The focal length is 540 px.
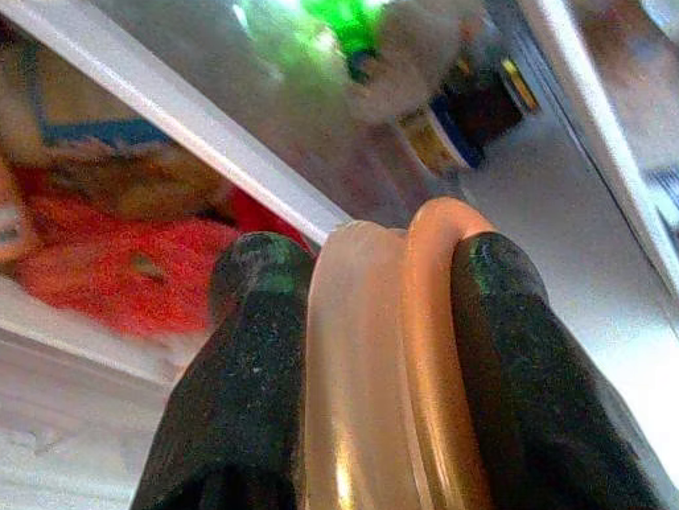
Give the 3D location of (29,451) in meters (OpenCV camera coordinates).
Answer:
(-0.251, 0.159, 0.432)

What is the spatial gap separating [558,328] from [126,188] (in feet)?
0.88

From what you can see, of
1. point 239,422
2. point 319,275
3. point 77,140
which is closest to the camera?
point 239,422

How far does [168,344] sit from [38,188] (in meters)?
0.12

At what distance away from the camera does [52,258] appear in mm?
308

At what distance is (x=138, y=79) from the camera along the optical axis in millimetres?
186

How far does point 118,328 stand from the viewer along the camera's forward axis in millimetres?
336

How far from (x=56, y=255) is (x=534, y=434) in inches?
12.29

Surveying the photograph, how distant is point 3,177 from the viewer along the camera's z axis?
0.27 meters

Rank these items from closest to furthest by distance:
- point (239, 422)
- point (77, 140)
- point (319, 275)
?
point (239, 422), point (319, 275), point (77, 140)

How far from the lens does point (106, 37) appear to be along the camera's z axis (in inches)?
6.86

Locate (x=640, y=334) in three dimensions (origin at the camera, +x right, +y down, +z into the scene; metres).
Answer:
(0.229, 0.061, 0.407)

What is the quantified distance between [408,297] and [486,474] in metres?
0.03

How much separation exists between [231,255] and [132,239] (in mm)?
243

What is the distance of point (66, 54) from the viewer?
154mm

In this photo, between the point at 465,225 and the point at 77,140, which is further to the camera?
the point at 77,140

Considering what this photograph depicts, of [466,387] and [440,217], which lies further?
[440,217]

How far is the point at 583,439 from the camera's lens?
0.189ft

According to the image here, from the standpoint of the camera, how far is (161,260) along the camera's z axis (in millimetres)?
319

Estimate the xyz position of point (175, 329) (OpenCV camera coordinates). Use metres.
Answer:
(-0.103, 0.047, 0.337)

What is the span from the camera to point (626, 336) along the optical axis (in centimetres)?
41.2

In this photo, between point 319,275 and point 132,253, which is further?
point 132,253
